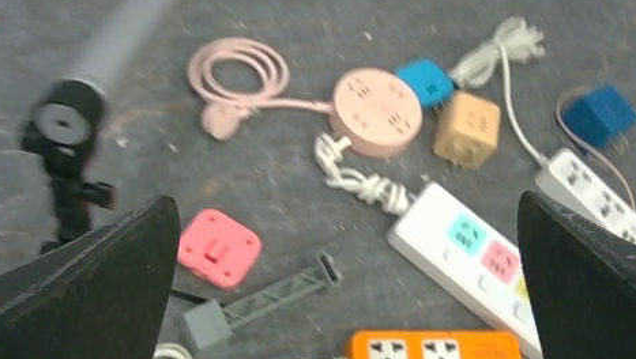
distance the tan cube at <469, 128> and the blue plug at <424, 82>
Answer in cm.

10.0 cm

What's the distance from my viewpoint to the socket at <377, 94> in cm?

64.6 cm

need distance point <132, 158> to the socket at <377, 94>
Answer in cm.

26.4 cm

